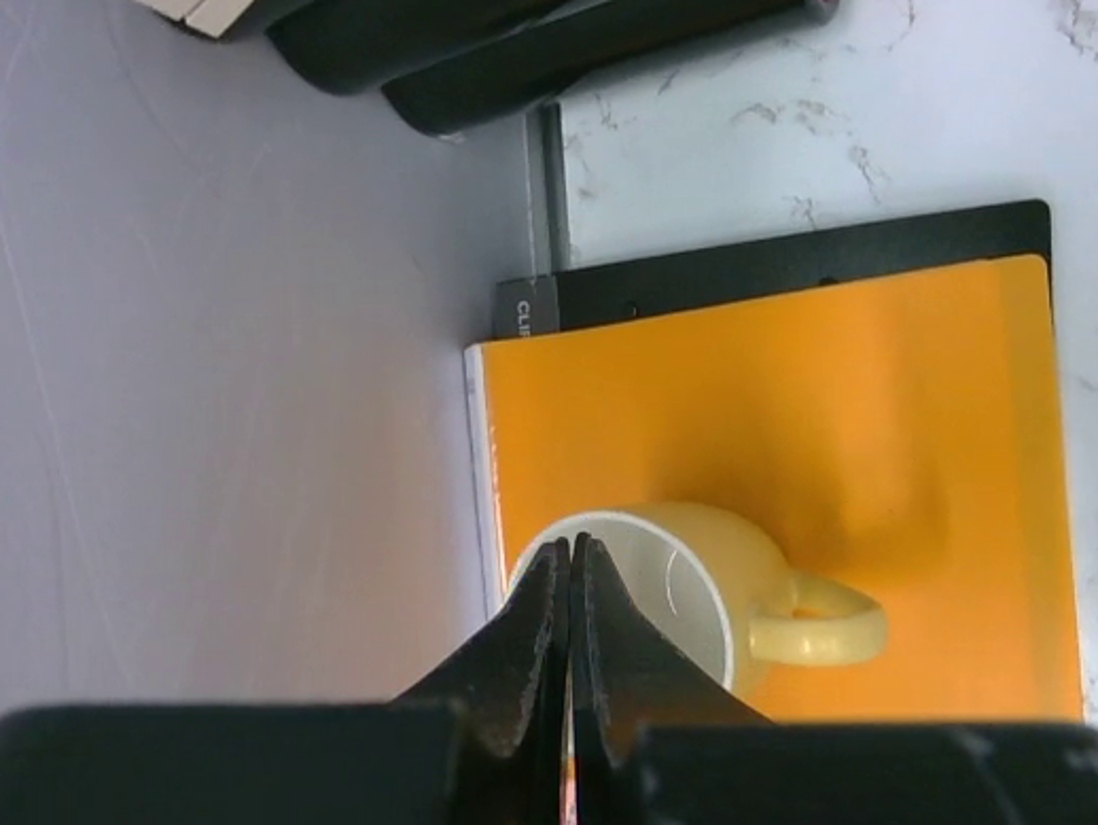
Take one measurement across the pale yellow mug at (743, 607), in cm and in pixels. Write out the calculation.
Physical size ≈ 9.0 cm
Edge pixels: (572, 516), (844, 662)
Size in pixels = √((844 − 572)² + (662 − 516)²) = 309 px
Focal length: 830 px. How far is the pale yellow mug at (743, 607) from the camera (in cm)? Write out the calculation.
Distance from the camera = focal length × physical size / size in pixels = 830 × 9.0 / 309 = 24.2 cm
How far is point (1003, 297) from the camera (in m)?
0.279
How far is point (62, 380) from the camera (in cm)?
25.0
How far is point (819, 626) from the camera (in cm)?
23.4
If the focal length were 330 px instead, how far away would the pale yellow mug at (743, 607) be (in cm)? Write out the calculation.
Distance from the camera = focal length × physical size / size in pixels = 330 × 9.0 / 309 = 9.6 cm
